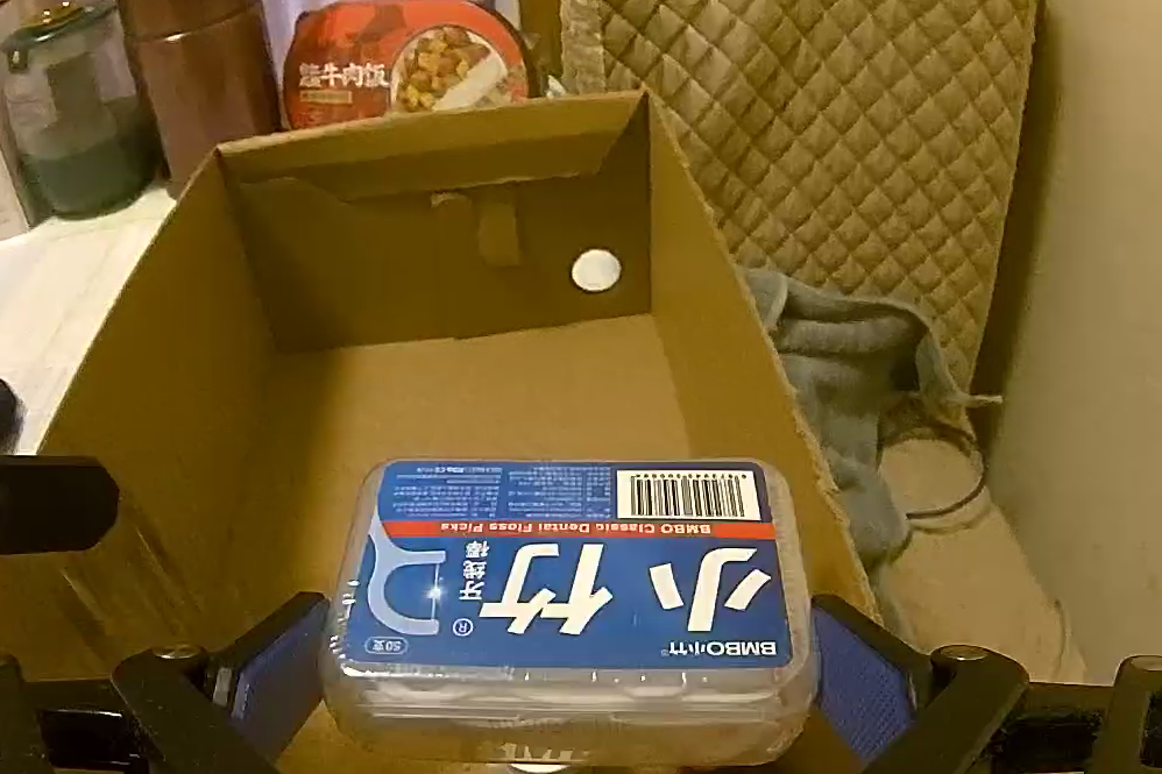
| the plastic case camera range | 12 centimetres |
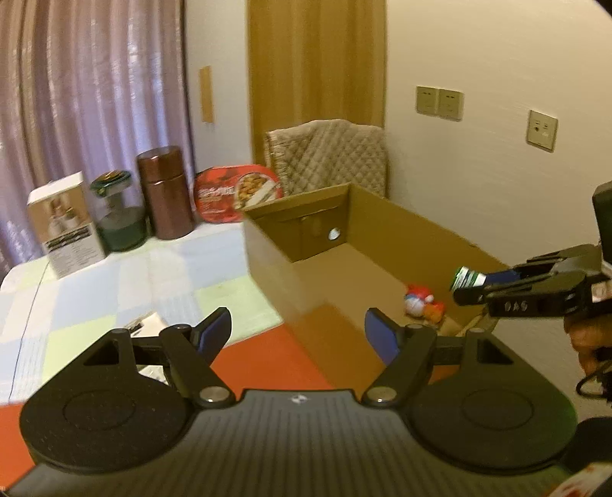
| the brown canister camera range | 52 centimetres |
